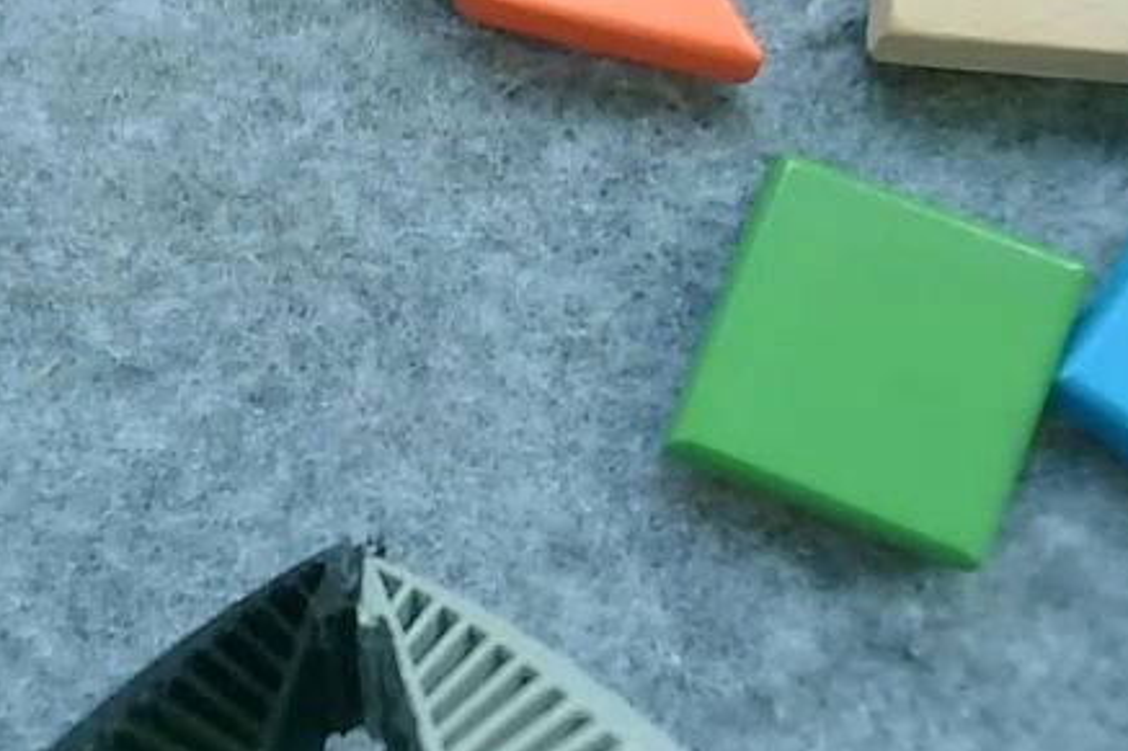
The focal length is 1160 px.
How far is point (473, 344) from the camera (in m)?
0.137
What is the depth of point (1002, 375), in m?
0.123
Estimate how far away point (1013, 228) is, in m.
0.134
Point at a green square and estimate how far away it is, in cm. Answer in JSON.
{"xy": [873, 370], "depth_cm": 12.4}
